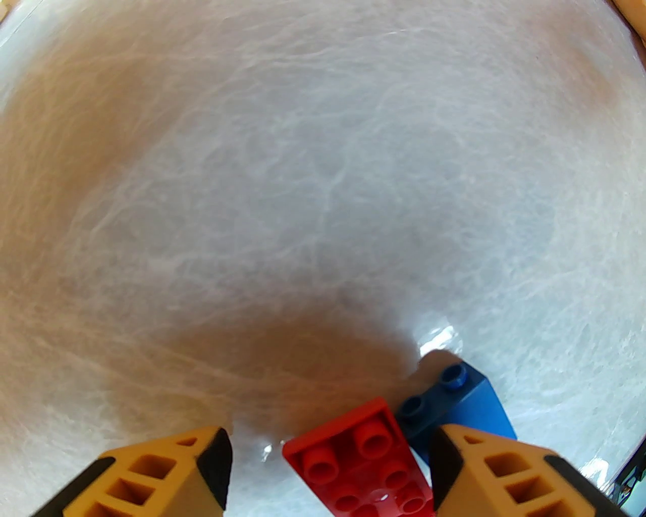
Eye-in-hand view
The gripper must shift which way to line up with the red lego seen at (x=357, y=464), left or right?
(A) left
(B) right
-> (B) right
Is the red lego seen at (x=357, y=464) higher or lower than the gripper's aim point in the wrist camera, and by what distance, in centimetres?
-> 0.8 cm down
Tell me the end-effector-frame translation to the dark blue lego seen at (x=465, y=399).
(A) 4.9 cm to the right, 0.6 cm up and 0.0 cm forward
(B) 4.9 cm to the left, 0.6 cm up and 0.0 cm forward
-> (A) 4.9 cm to the right, 0.6 cm up and 0.0 cm forward
